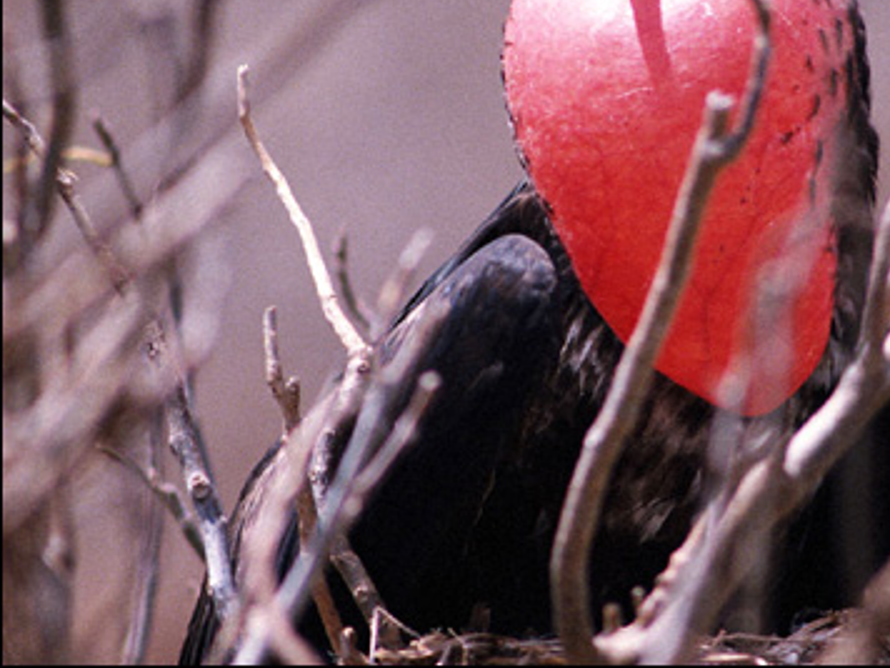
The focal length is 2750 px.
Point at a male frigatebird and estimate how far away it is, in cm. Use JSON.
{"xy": [603, 248], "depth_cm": 151.3}
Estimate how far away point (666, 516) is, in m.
1.707
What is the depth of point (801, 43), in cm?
148.8
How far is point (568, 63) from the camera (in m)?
1.469
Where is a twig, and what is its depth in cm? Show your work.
Location: (648, 346)
Edge pixels: (558, 631), (763, 1)
Apparent size = √((763 - 558)² + (631 - 1)²) = 663 px
Real size ≈ 27.3 cm
Depth = focal length · real size / apparent size = 2750 · 27.3 / 663 = 113.2 cm
